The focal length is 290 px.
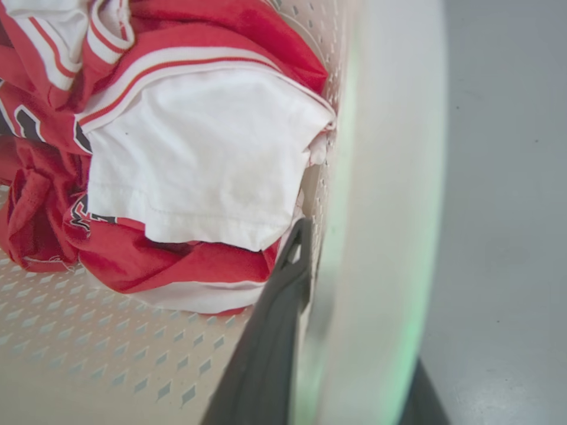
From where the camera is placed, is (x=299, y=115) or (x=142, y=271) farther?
(x=142, y=271)

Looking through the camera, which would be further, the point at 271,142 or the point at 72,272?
the point at 72,272

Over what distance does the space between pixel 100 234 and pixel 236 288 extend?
9.9cm

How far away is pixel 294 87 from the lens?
0.474ft

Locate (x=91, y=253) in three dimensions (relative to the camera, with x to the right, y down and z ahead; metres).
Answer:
(-0.135, 0.029, 0.220)

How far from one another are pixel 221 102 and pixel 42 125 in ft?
0.483

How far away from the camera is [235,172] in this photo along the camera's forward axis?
17.9 centimetres

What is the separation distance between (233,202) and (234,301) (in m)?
0.069

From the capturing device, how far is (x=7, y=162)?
253 millimetres

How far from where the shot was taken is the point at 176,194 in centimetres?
18.4

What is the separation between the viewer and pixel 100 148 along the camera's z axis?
0.187 m

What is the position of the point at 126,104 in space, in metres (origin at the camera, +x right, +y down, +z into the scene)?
(-0.087, -0.061, 0.171)

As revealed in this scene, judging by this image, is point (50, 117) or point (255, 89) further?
point (50, 117)

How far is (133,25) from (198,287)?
6.33 inches

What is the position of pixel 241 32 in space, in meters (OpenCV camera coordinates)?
(-0.023, -0.102, 0.166)

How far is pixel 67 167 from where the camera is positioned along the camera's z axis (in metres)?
0.235

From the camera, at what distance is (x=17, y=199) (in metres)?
0.243

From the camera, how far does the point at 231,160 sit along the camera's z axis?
177mm

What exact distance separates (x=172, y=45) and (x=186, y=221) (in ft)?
0.322

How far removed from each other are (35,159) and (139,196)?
10.8 cm

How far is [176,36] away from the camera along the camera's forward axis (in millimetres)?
160
